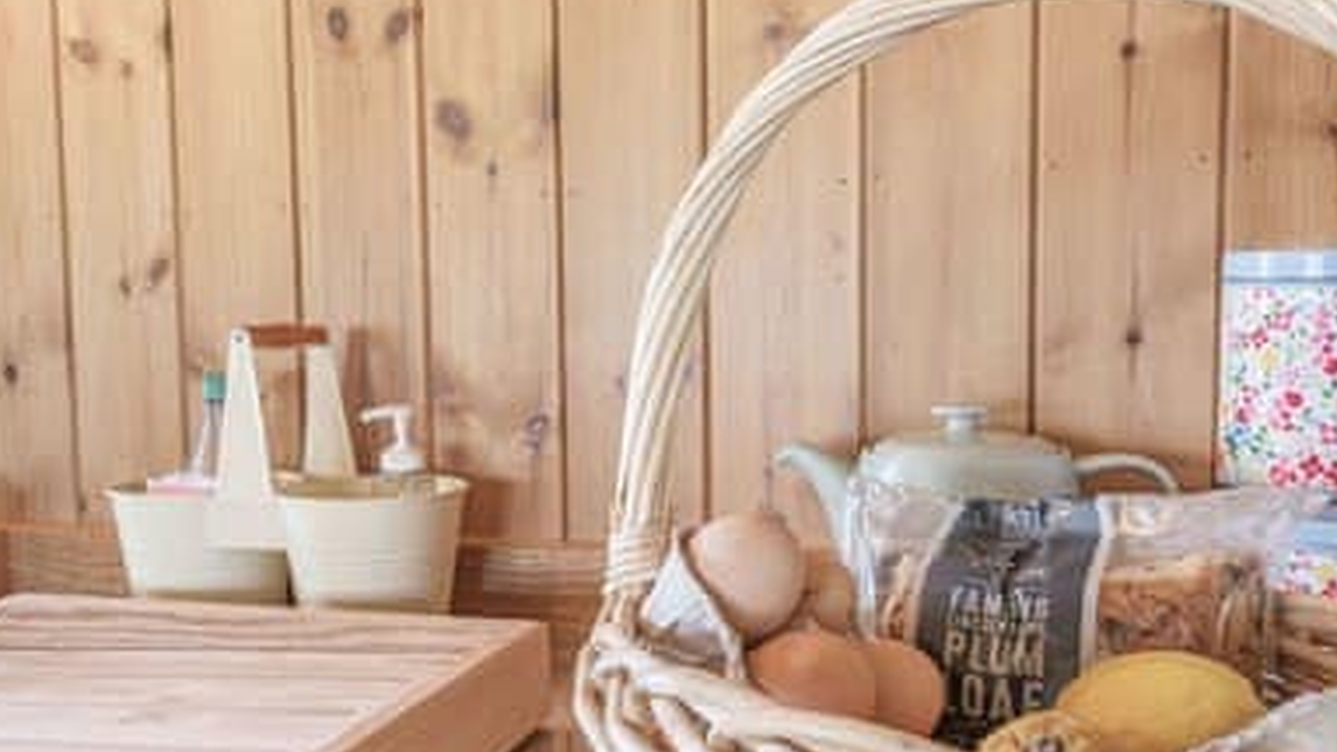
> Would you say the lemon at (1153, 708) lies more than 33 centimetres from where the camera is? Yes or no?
Yes
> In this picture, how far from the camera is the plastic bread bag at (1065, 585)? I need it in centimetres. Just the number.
63.1
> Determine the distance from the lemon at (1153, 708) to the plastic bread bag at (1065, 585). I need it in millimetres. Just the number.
100
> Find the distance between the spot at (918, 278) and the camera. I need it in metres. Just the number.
0.982
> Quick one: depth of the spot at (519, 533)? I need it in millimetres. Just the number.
1084
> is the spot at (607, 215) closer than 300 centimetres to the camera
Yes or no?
Yes
